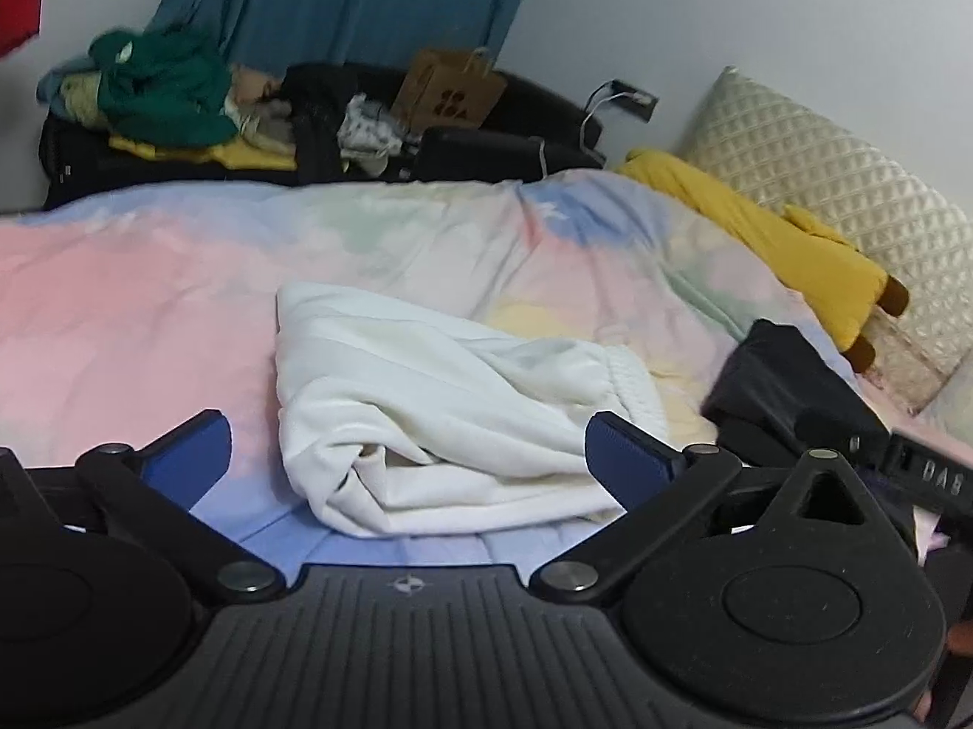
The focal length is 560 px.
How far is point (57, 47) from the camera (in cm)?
138.8
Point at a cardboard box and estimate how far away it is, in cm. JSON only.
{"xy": [451, 88], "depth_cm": 181.9}
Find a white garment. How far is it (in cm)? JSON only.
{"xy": [500, 460], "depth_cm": 44.6}
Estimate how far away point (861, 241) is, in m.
1.15
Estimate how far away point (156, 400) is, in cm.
45.6
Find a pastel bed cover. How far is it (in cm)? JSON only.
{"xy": [78, 327], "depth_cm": 47.8}
